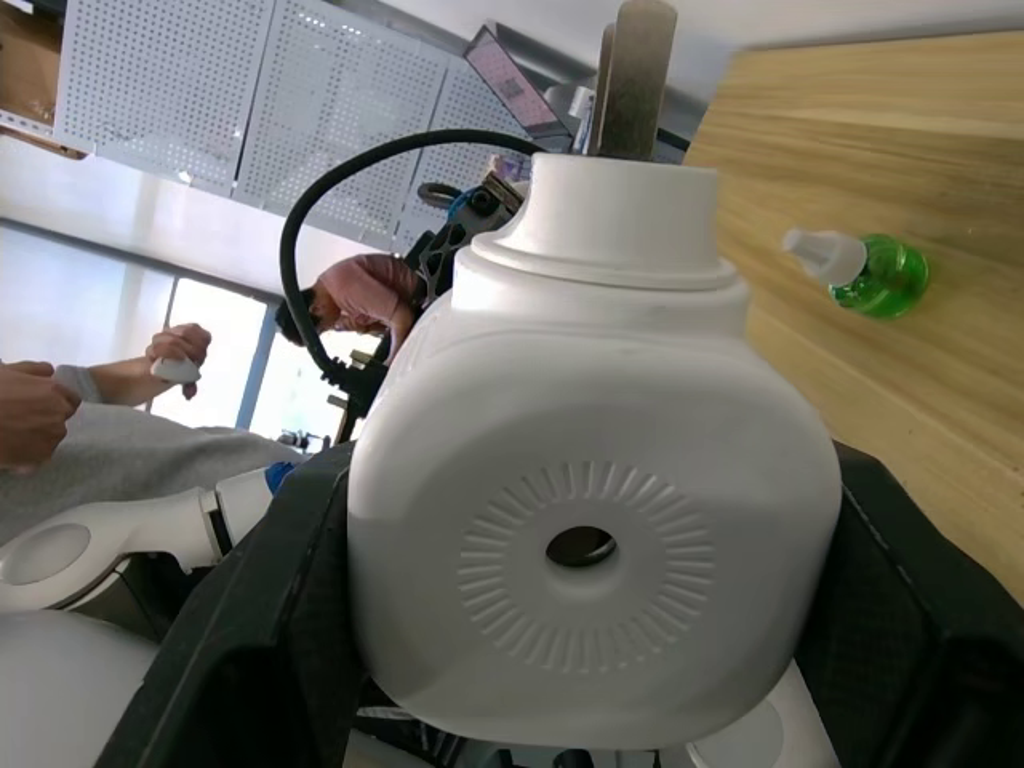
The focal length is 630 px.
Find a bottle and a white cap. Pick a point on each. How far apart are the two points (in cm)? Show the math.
Bottle: at (872, 272), depth ≈ 32.2 cm
White cap: at (834, 256), depth ≈ 31.5 cm
Offset in the image plane ≈ 2.5 cm
Depth offset = 32.2 − 31.5 = 0.7 cm
Distance = √(offset in the image plane² + depth offset²) = √(2.5² + 0.7²) = 2.6 cm
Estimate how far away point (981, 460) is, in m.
0.282
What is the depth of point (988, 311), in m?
0.297
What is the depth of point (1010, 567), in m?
0.261
